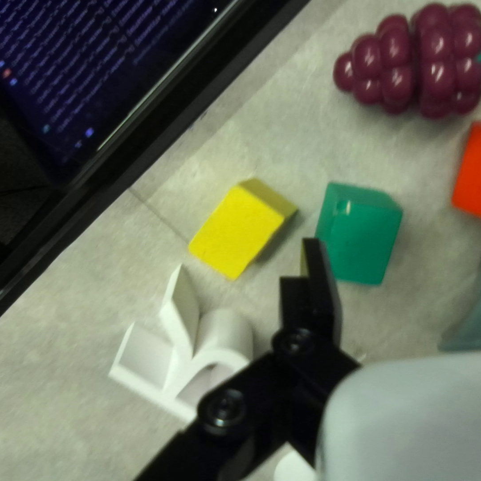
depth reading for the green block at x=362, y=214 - 8.8 in
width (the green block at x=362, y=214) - 1.5 in
